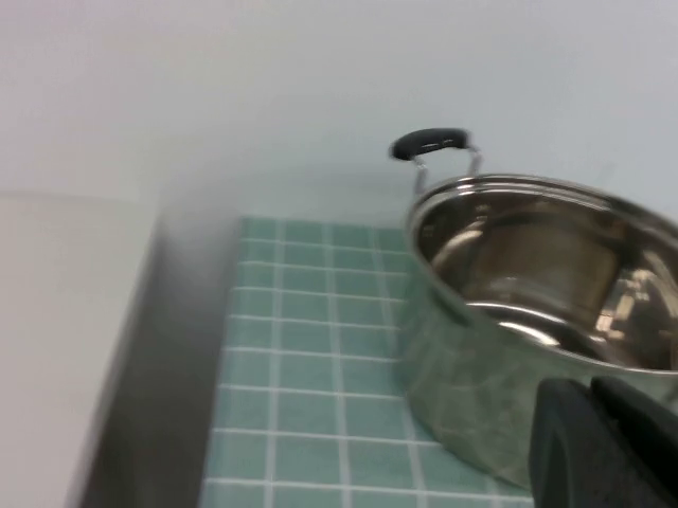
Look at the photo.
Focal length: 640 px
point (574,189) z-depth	52.4 centimetres
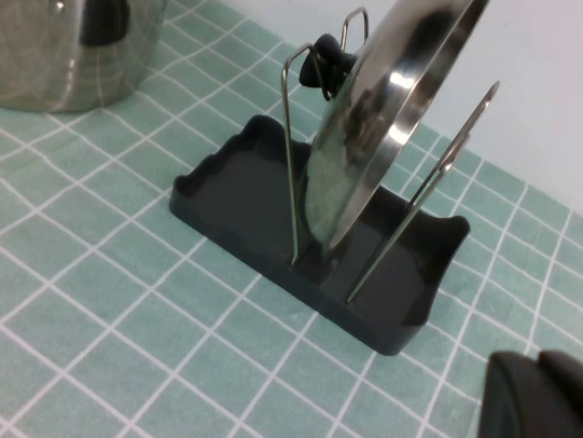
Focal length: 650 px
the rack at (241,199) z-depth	50.7 centimetres
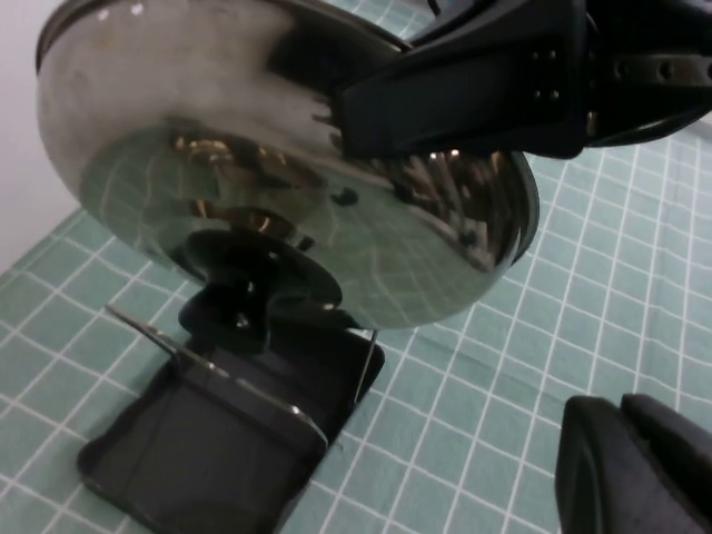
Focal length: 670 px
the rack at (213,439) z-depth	50.0 centimetres
